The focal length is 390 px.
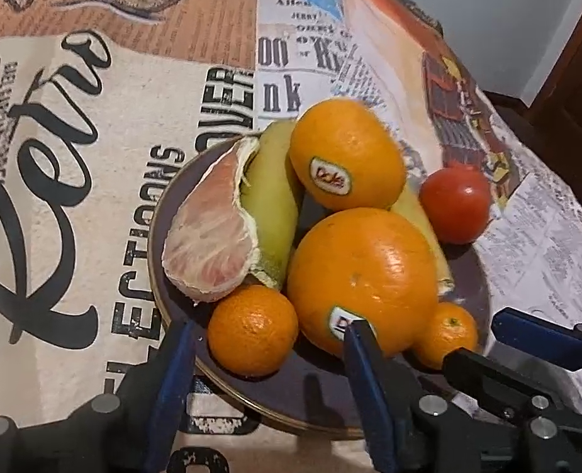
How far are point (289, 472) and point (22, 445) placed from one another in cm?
11.4

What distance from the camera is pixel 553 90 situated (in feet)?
5.441

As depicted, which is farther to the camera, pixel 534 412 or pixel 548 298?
pixel 548 298

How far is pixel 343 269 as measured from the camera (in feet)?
0.486

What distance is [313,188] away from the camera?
0.178 metres

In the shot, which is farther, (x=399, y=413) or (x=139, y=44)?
(x=139, y=44)

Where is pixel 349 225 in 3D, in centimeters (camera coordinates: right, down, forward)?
(2.4, -0.4, 15.6)

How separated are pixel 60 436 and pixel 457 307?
0.570ft

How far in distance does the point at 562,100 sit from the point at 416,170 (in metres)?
2.033

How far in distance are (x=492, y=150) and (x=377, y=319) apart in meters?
0.296

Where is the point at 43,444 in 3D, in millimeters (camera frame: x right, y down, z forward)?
(-53, 46, 62)

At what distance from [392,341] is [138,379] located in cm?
9.9

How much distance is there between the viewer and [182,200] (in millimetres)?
197

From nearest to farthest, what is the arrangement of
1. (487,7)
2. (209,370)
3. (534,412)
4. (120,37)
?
(534,412) < (209,370) < (120,37) < (487,7)

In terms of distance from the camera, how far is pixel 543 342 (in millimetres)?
151

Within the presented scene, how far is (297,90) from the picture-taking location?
0.322 metres

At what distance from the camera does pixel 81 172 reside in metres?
0.211

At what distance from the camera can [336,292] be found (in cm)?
14.7

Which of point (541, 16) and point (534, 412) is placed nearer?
point (534, 412)

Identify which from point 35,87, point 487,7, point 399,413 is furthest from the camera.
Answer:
point 487,7

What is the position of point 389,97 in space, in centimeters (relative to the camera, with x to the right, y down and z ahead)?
(9.2, -12.7, 33.4)

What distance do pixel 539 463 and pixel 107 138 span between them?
0.898 ft

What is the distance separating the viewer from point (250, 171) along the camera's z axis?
0.197 meters
